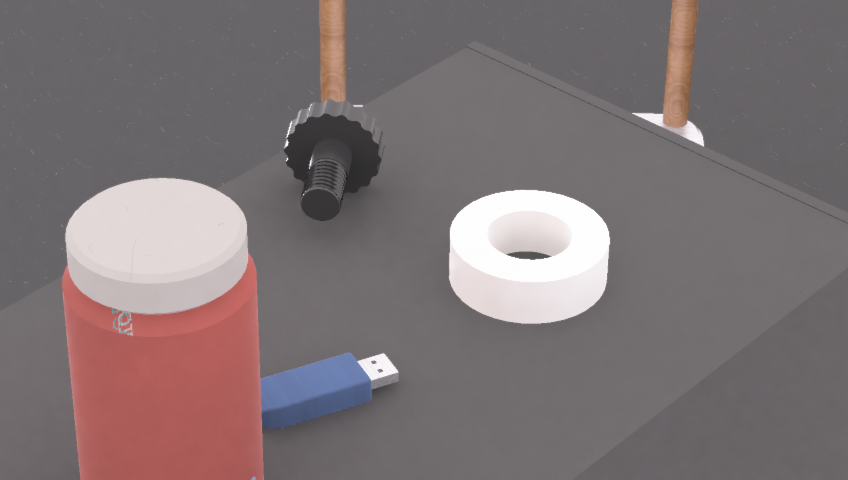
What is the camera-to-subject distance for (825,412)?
3.064ft

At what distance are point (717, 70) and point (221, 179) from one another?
800 millimetres

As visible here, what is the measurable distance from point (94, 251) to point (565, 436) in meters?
0.19

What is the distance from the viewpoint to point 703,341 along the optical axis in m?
0.85

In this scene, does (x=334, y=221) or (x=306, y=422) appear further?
(x=334, y=221)

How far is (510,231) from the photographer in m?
0.89

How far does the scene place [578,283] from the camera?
0.86 m

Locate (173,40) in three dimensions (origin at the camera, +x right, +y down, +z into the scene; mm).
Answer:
(-389, -310, 3641)

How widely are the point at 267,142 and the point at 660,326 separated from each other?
257.0cm

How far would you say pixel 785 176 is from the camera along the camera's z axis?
335.0 cm

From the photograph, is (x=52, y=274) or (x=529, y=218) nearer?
(x=529, y=218)

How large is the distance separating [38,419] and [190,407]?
11.3 centimetres

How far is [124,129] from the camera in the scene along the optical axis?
11.255ft

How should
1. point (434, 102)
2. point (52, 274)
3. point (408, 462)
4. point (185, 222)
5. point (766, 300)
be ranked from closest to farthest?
point (185, 222) → point (408, 462) → point (766, 300) → point (434, 102) → point (52, 274)

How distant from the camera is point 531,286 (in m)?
0.85

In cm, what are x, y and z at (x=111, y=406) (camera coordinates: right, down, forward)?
(-9.6, 5.1, 72.2)

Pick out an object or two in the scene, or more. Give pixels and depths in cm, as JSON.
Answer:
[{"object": "jar", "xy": [163, 335], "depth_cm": 70.3}]

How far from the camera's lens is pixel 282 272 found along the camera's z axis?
0.89 metres
